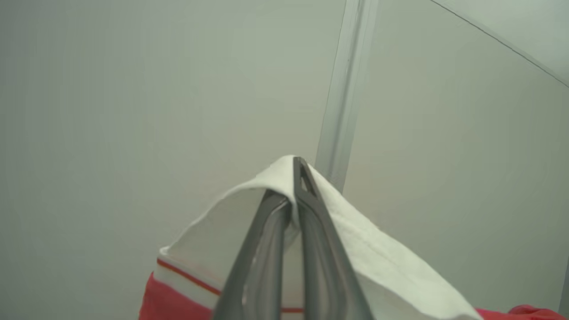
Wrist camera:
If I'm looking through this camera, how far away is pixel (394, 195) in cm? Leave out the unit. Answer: 47.4
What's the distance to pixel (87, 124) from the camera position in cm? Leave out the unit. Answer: 30.5
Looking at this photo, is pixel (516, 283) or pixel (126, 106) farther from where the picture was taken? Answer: pixel (516, 283)
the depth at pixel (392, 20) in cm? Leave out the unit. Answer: 44.3
